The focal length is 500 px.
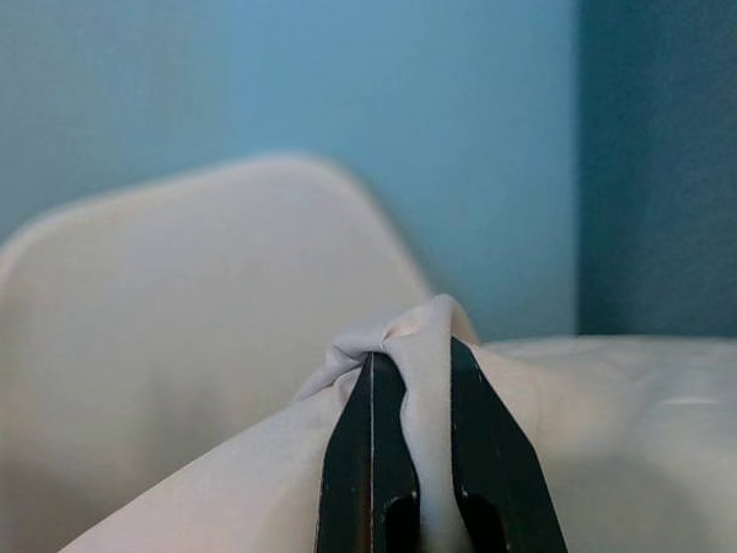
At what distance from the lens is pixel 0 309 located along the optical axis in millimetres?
297

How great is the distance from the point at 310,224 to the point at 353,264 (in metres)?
0.040

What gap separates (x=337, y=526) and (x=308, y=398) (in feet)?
0.149

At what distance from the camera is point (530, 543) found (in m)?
0.060

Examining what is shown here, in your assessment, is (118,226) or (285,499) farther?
(118,226)

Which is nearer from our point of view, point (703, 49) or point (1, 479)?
point (703, 49)

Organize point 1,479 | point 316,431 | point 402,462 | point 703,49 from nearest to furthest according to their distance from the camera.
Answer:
1. point 402,462
2. point 316,431
3. point 703,49
4. point 1,479

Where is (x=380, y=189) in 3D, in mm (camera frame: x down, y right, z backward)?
(-58, 8, -335)

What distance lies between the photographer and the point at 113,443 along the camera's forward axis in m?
0.317

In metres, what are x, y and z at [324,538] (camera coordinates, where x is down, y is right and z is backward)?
(0.032, -0.005, -0.061)

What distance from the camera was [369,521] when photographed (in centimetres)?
6.2

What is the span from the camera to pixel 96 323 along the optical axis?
312 millimetres

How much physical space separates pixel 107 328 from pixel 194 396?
0.069 metres

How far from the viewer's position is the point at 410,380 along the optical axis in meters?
0.081

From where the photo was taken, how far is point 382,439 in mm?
73

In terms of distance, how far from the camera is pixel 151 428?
12.63 inches

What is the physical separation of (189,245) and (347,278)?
105 mm

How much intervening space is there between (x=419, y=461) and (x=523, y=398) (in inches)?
1.69

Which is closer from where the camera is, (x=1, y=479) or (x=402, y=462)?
(x=402, y=462)

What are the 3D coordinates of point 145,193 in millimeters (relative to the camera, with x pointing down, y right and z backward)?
(-53, -142, -318)

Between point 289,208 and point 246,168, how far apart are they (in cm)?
3.7

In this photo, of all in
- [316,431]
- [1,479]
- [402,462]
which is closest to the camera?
[402,462]

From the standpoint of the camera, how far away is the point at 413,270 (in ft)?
1.150
